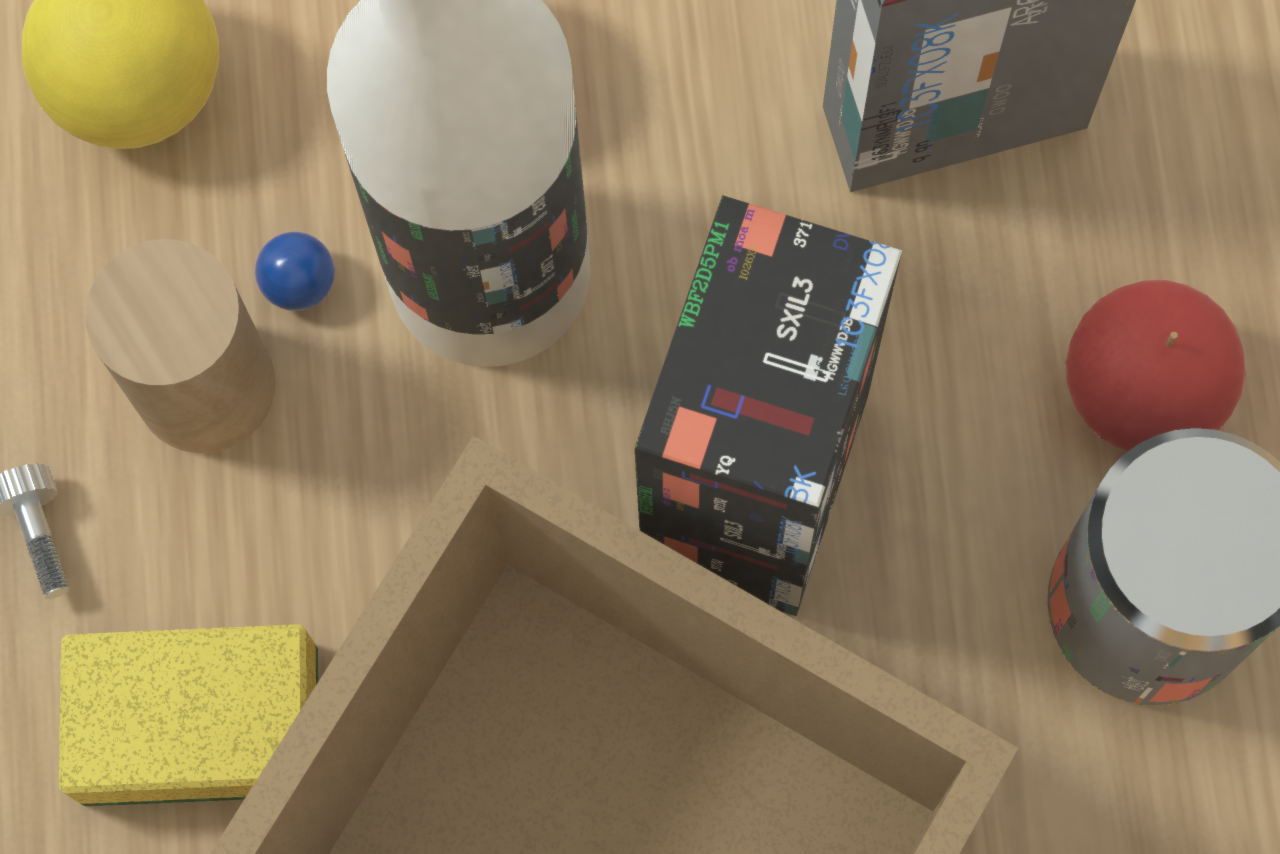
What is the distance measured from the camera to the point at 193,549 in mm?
1004

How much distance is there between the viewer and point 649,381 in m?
1.02

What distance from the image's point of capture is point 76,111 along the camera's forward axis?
1.00 metres

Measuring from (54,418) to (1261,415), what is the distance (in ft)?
1.46

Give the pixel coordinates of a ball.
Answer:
(120, 66)

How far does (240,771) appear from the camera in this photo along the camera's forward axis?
37.23 inches

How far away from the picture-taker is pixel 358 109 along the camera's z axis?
32.80 inches

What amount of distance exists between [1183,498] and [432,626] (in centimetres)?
25.2

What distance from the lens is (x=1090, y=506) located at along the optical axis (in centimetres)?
89.7

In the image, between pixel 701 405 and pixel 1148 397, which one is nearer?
pixel 701 405

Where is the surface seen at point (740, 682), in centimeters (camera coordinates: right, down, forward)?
(3.5, 8.8, 95.2)

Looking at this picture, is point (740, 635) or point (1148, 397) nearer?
point (740, 635)

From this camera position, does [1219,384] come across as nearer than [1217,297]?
Yes

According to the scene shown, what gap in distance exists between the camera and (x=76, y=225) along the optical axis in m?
1.04

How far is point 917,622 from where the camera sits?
99.3 cm

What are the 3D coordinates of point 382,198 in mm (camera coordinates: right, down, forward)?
(-81, -72, 871)

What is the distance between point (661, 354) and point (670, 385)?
17.7cm

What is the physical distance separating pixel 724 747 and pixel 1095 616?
147 mm
